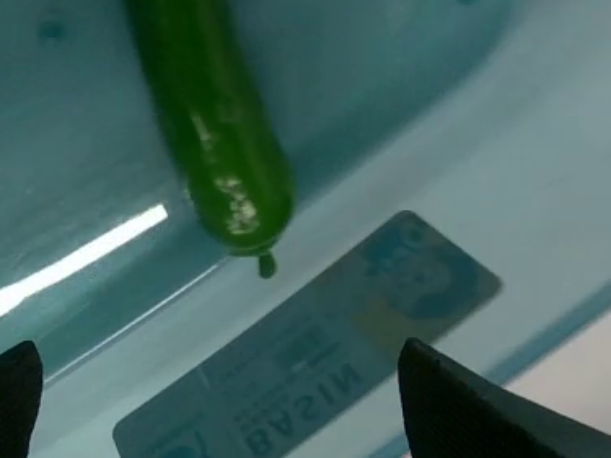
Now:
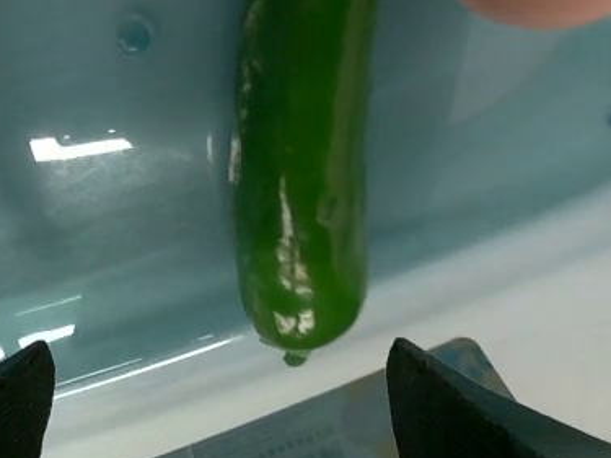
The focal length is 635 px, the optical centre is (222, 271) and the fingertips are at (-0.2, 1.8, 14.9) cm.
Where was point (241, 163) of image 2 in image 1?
[154, 95]
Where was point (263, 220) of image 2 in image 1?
[182, 134]
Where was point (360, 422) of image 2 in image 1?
[332, 302]
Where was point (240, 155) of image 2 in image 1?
[151, 90]
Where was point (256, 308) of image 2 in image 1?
[208, 219]
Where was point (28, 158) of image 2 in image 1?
out of view
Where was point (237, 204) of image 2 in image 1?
[163, 132]
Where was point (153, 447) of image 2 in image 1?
[171, 375]
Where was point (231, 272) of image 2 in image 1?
[188, 201]
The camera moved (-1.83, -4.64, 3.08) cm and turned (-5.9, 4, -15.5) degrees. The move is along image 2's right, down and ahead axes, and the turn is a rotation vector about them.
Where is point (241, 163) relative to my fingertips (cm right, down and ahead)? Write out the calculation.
Same point in image 1: (154, 95)
Lens distortion: small
Without the rotation = (154, 95) rotated by (5.9, -4, 15.5) degrees = (167, 3)
Disparity in y = 3 − 163 = -160 px
Pixels from centre = 3 − 271 = -268 px
Depth = (focal length × move down − pixels from centre × move ahead) / disparity = (635 × (-4.64) − (-268) × 3.08) / (-160) = (-2946.4 − (-825.44)) / (-160) = -2120.96 / (-160) = 13.3 cm
Right of the camera = (x − centre x) × depth / focal length = (241 − 222) × 13.3 / 635 = 0.4 cm
Down from the camera = (y − centre y) × depth / focal length = (163 − 271) × 13.3 / 635 = -2.3 cm
Offset = (right, down, depth) − fingertips = (0.4, -2.3, 13.3) − (-0.2, 1.8, 14.9) = (0.6, -4.1, -1.6) cm
Is that point where the fingertips would close? no
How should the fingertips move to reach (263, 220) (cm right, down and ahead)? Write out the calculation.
Same point in image 1: (182, 134)
Lens distortion: small
Without the rotation = (182, 134) rotated by (5.9, -4, 15.5) degrees = (184, 52)
Disparity in y = 52 − 220 = -168 px
Pixels from centre = 52 − 271 = -219 px
Depth = (focal length × move down − pixels from centre × move ahead) / disparity = (635 × (-4.64) − (-219) × 3.08) / (-168) = (-2946.4 − (-674.52)) / (-168) = -2271.88 / (-168) = 13.5 cm
Right of the camera = (x − centre x) × depth / focal length = (263 − 222) × 13.5 / 635 = 0.9 cm
Down from the camera = (y − centre y) × depth / focal length = (220 − 271) × 13.5 / 635 = -1.1 cm
Offset = (right, down, depth) − fingertips = (0.9, -1.1, 13.5) − (-0.2, 1.8, 14.9) = (1.1, -2.9, -1.4) cm
Is that point where the fingertips would close? no
